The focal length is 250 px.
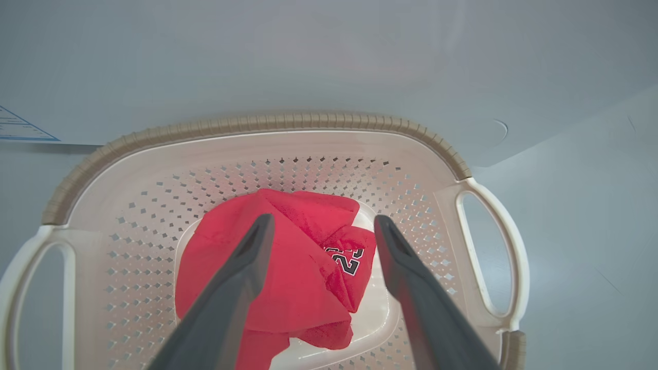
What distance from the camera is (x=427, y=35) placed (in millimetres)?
142

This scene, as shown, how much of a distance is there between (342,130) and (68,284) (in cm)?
20.6

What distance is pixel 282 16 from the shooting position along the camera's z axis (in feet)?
0.41

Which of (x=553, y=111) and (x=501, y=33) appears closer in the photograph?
(x=501, y=33)

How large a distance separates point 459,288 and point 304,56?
0.633 feet

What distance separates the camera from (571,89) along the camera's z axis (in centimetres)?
19.6

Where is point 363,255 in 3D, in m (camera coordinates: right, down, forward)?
(0.032, 0.070, 0.235)

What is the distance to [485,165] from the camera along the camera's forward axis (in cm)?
38.0

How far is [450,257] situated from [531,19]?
16.1cm

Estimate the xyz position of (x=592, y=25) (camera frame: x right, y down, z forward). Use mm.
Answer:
(155, -92, 136)

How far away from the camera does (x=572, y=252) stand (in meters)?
0.37

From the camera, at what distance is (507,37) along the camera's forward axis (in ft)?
0.47

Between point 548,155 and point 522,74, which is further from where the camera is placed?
point 548,155

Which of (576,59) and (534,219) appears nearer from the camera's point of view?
(576,59)

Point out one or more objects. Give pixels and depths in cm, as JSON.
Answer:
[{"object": "clothes", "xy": [292, 277], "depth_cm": 18.7}, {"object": "basket", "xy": [267, 124], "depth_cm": 18.8}]

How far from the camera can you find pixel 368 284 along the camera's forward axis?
0.922ft

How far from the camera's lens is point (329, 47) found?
145mm

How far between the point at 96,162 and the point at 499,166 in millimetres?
488
